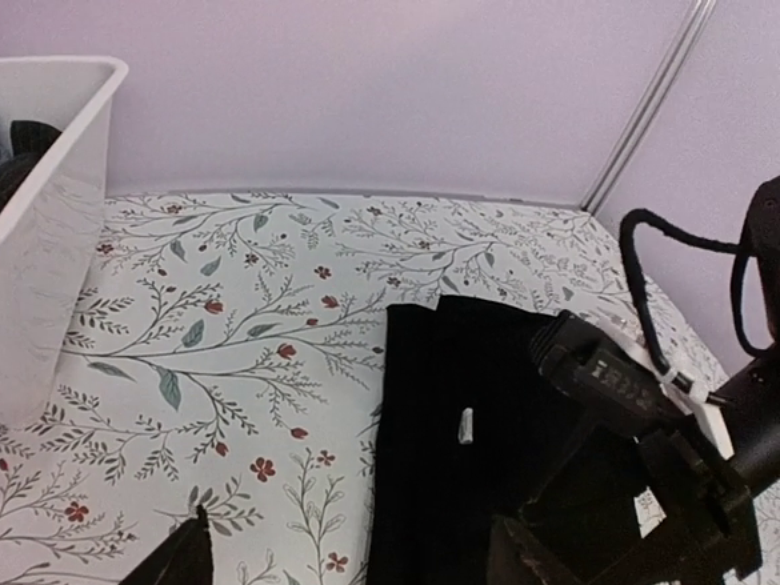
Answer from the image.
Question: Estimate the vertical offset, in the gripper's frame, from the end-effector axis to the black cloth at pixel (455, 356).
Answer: down: 0.117 m

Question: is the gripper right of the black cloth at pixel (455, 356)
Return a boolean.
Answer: false

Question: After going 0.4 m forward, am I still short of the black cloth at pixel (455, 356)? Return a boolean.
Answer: false

